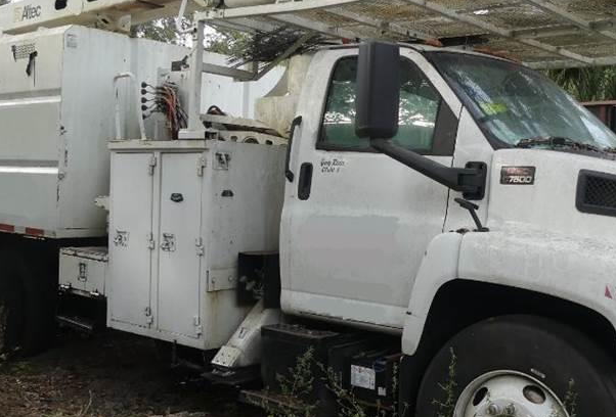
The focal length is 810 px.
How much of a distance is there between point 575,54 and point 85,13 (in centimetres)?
407

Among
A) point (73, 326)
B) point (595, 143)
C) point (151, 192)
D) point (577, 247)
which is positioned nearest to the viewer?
point (577, 247)

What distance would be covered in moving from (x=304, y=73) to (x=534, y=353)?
2.51m

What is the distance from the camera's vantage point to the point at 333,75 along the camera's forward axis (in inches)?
186

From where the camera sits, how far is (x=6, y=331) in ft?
22.0

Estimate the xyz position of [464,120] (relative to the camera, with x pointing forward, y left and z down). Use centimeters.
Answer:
(409, -80, -45)

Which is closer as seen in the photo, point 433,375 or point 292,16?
point 433,375

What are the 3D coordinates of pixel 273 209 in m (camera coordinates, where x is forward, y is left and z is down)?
(5.18, 0.21, 0.00)

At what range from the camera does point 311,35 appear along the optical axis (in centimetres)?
513

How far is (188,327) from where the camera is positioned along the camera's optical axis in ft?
16.6

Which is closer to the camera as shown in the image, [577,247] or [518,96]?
[577,247]

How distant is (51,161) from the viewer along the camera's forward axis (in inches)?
241

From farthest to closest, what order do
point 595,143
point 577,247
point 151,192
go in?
1. point 151,192
2. point 595,143
3. point 577,247

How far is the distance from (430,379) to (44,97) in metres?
3.86

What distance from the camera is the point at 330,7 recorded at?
4.35 metres

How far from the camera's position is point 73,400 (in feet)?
19.7

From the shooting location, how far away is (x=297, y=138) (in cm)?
480

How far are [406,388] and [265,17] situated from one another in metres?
2.27

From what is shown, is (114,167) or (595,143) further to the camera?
(114,167)

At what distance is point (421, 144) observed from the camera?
4.23m

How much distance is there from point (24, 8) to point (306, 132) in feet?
12.9

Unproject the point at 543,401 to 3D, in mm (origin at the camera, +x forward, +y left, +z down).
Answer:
(3425, -1019, 835)

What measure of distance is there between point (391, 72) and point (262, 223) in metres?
1.74
